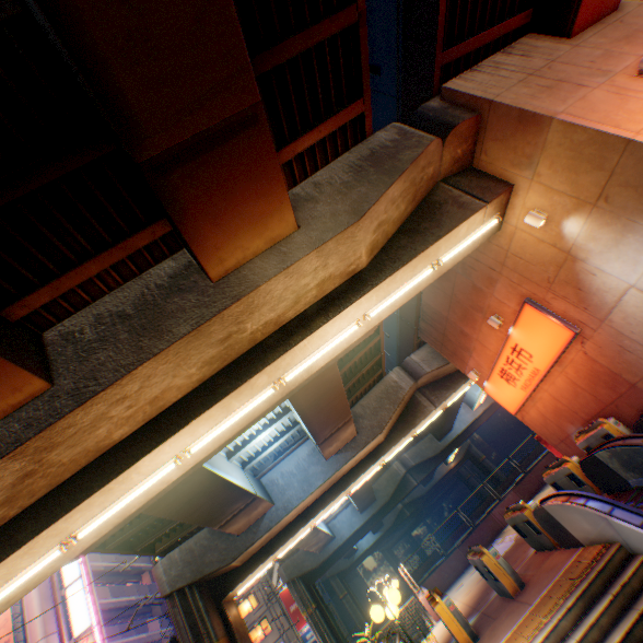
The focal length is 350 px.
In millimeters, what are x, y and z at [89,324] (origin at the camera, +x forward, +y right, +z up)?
(6800, -4566, -46)

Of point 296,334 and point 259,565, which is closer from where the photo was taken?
point 296,334

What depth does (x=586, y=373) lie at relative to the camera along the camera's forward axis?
10.9 meters

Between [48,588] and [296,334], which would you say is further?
[48,588]

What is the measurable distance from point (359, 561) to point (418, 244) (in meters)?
62.7

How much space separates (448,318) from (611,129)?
9.26m

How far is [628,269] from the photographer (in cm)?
805

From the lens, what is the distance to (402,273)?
329 inches

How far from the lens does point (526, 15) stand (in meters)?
9.47

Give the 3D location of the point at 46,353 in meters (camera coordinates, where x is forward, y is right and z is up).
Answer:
(6.55, -5.20, -0.60)

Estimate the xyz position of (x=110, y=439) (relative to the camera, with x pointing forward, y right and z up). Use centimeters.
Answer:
(665, -402, -223)

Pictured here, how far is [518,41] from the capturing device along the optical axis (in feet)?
31.9

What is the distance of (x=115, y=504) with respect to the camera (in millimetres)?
6919

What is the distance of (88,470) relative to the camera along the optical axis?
662 centimetres

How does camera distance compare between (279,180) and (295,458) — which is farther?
(295,458)

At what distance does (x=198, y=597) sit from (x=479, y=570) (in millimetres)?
12851

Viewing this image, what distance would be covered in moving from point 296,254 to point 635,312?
8.26 metres

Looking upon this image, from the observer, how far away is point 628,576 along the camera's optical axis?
20.7ft

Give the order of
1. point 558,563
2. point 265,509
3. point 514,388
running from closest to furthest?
point 558,563
point 514,388
point 265,509

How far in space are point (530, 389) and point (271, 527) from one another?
514 inches

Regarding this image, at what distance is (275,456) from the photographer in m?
17.9

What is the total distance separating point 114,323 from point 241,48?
516cm

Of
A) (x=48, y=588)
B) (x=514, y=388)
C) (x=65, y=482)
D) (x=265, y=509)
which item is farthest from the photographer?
(x=48, y=588)
